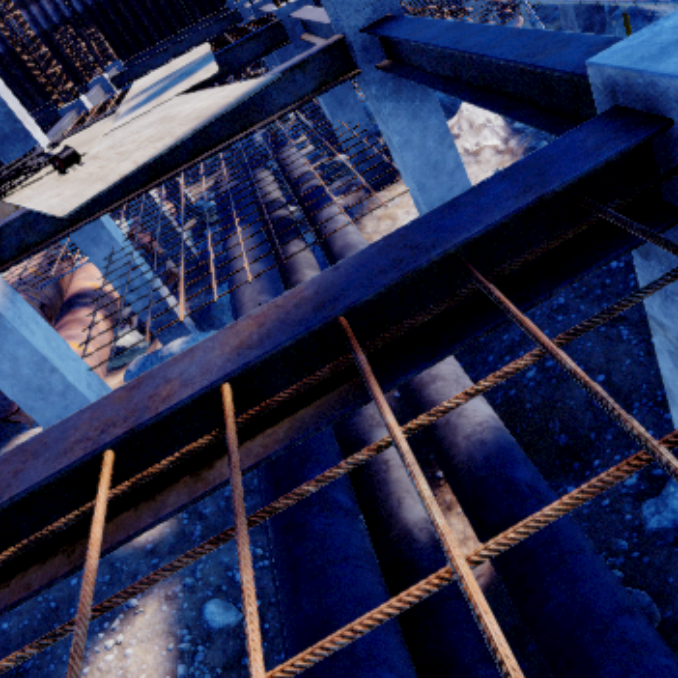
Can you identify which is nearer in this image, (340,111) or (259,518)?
(259,518)

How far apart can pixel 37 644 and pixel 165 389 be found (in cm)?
79

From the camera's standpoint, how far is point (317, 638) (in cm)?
350

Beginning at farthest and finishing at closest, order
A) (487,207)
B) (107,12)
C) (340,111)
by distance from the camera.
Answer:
(107,12)
(340,111)
(487,207)

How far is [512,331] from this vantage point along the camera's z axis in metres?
7.41

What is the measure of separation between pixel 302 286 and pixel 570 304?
5480mm

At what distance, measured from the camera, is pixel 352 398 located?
2.21m

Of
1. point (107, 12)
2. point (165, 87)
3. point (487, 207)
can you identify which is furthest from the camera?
point (107, 12)

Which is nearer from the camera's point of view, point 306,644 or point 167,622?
point 306,644

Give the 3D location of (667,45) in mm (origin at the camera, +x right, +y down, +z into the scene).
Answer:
(1130, -1007, 2005)

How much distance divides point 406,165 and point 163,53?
15.6 metres

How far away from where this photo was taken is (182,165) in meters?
6.68

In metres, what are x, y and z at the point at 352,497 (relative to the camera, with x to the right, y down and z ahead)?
(0.12, 1.18, 4.62)

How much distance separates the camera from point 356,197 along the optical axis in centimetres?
1253

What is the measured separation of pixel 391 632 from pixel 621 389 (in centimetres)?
359

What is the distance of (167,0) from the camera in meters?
27.2

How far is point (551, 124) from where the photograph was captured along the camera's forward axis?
3213mm

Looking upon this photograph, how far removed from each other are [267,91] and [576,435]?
4722 millimetres

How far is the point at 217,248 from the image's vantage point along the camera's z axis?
15566 mm

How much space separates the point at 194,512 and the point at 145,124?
515 cm

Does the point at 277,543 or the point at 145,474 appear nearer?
the point at 145,474

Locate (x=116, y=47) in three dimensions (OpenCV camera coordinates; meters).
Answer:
(-9.12, -12.26, 27.57)

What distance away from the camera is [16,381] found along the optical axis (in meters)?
7.13
